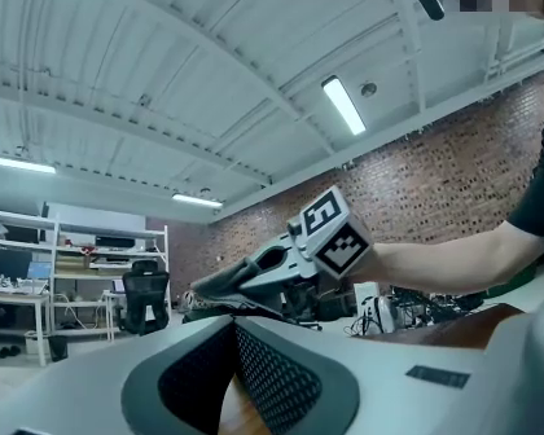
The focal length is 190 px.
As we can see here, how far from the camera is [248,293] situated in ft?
0.889

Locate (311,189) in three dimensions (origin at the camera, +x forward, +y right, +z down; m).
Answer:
(3.897, 0.790, -0.552)

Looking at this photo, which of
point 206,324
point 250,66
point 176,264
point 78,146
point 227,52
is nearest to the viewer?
point 206,324

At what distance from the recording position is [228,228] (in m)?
5.096

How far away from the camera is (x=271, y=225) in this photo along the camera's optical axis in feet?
14.191

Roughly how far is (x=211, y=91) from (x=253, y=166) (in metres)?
1.995

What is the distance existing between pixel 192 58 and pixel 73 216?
4.059 metres

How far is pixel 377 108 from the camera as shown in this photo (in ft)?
9.306

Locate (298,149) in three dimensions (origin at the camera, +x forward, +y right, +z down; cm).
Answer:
(365.7, 52.5, -129.4)

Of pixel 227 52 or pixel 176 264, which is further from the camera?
pixel 176 264

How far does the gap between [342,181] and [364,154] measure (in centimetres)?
63.5

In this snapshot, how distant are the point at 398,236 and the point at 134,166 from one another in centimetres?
463.6

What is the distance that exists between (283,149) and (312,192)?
3.336 ft

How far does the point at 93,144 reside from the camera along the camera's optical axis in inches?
84.10

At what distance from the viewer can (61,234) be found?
2076mm

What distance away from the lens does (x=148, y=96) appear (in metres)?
1.810

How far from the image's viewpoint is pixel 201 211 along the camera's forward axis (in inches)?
204.31

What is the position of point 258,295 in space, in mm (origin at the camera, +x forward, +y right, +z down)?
(273, -18, 114)

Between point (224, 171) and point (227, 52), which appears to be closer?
point (227, 52)

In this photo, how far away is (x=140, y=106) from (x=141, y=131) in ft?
1.279

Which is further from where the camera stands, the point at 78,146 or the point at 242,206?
the point at 242,206

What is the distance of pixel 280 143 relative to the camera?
3.349m

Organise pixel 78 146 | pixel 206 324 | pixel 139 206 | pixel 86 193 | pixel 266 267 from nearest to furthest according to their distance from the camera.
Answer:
pixel 206 324, pixel 266 267, pixel 78 146, pixel 86 193, pixel 139 206
